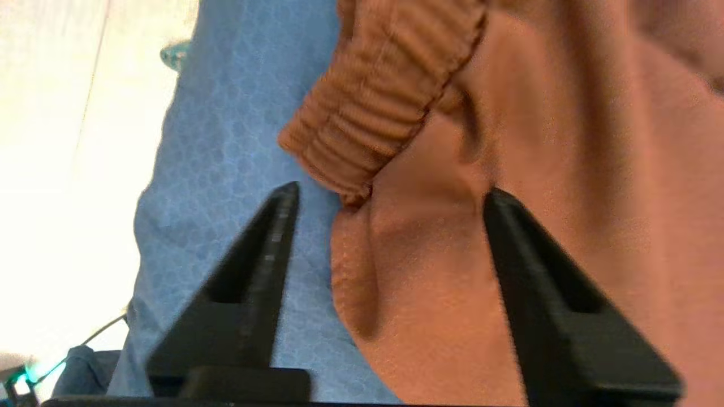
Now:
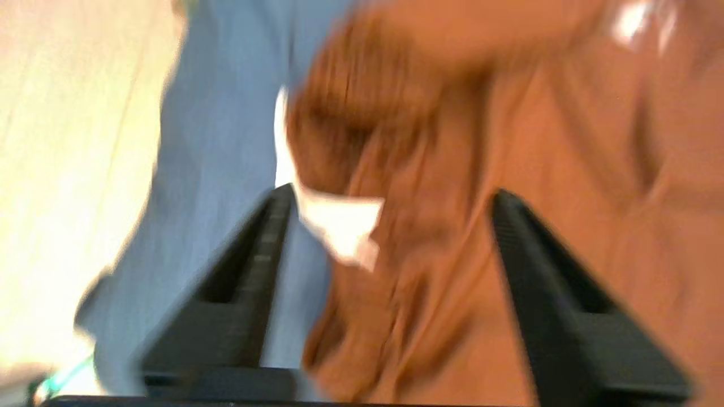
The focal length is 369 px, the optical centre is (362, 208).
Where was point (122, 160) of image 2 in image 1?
[95, 118]
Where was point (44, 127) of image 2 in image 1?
out of view
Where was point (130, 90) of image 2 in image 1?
[99, 25]
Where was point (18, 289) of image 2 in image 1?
out of view
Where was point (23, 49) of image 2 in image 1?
out of view
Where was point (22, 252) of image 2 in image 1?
out of view
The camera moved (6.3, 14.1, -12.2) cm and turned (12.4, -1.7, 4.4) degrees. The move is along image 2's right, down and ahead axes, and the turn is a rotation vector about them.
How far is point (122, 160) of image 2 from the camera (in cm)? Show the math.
Match in image 1: (95, 118)
Lens distortion: small
Corrected for the turn = (95, 118) rotated by (-12.4, 1.7, -4.4) degrees = (114, 220)
Parallax in y = 220 − 160 = 60 px
Pixels from centre = 220 − 208 = 12 px
Depth = (focal length × move down − pixels from centre × move ahead) / parallax = (369 × 14.1 − 12 × (-12.2)) / 60 = (5202.9 − (-146.4)) / 60 = 5349.3 / 60 = 89.2 cm
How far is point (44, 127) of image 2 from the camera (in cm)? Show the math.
Match in image 1: out of view, so can't triangulate
Estimated depth ≈ 88.1 cm
